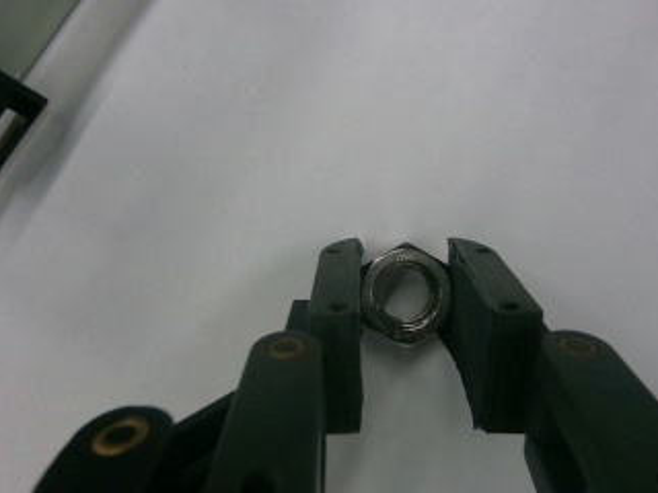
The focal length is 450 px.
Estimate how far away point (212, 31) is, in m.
0.118
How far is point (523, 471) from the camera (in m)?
0.111
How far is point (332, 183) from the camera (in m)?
0.116
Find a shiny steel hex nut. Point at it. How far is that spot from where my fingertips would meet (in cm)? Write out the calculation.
Where the fingertips would meet: at (406, 275), depth ≈ 11.4 cm
Shiny steel hex nut: at (401, 259), depth ≈ 9.4 cm
Forward = object depth − fingertip depth = 9.4 − 11.4 = -2.0 cm
Right of the fingertips ≈ -0.2 cm
Down from the fingertips ≈ -0.5 cm
Distance = √(forward² + right² + down²) = √((-2.0)² + (-0.2)² + (-0.5)²) = 2.1 cm
